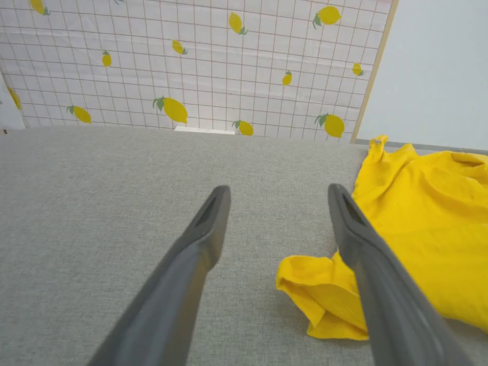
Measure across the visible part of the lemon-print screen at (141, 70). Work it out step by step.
Physical span: about 124.9 cm
Edges: (0, 70), (373, 70)
Span in the image = 373 - 0 = 373 px
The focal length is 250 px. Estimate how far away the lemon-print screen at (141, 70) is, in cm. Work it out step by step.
Depth = focal length * physical span / span in the image = 250 * 124.9 / 373 = 83.7 cm
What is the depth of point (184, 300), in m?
0.064
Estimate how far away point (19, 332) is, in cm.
15.0
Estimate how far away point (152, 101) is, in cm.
86.7
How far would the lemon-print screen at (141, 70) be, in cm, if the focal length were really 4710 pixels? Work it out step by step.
Depth = focal length * physical span / span in the image = 4710 * 124.9 / 373 = 1577.2 cm
